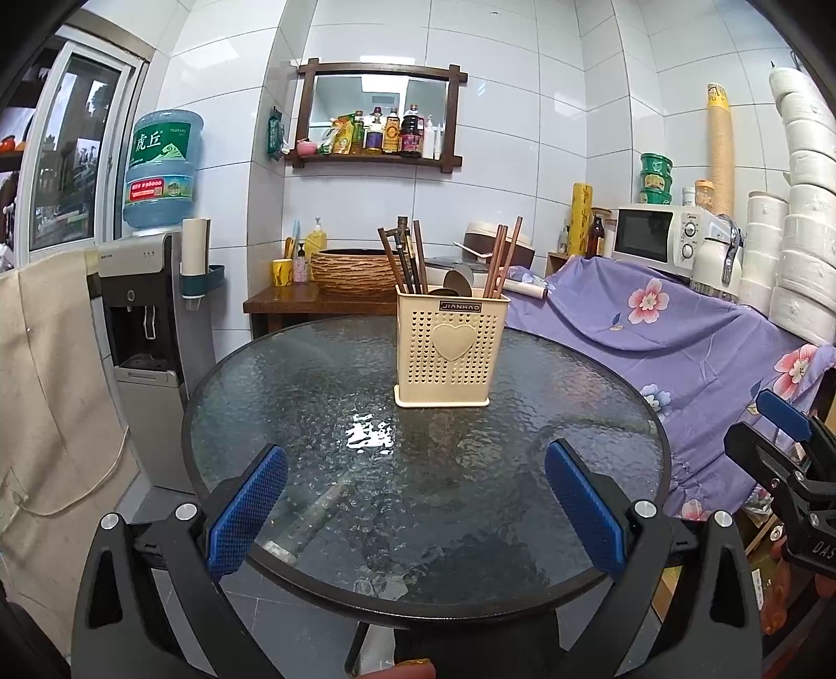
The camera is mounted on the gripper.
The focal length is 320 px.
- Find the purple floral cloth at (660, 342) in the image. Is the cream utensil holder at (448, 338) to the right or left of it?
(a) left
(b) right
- a
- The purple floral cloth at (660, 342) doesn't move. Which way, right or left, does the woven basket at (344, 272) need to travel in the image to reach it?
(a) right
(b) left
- a
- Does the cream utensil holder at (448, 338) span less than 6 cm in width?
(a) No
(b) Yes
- a
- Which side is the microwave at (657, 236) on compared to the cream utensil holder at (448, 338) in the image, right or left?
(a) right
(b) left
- a
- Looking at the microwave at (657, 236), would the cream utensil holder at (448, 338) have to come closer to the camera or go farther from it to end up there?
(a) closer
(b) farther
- b
